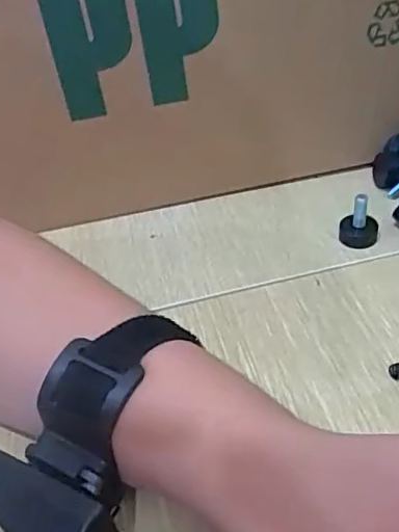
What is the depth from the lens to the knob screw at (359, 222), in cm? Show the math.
Opposite edges: (358, 193), (358, 249)
Physical size parallel to the image plane ≈ 3.6 cm
Size in the image = 249 - 193 = 56 px
Focal length ≈ 590 px
Distance = focal length * physical size / size in the image = 590 * 3.6 / 56 = 37.9 cm
